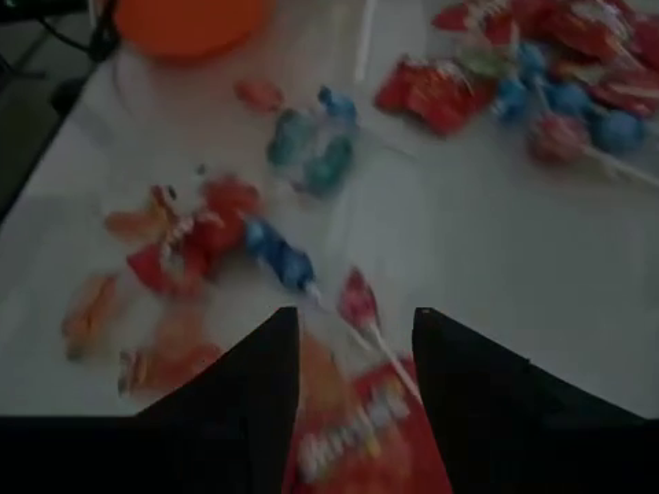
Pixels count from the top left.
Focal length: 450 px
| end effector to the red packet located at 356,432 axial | 6 centimeters |
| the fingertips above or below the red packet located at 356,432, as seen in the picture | above |
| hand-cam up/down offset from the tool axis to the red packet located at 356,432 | down 9 centimeters |
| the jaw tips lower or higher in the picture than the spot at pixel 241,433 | higher |
